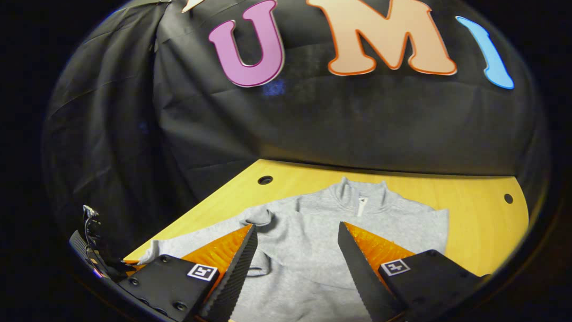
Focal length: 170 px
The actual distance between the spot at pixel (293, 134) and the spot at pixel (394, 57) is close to 395 mm.
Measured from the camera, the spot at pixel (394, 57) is 277 mm away.
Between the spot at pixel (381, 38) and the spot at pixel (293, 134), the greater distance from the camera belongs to the spot at pixel (293, 134).
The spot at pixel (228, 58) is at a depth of 429 mm.
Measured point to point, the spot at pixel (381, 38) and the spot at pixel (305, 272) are 586 mm apart.
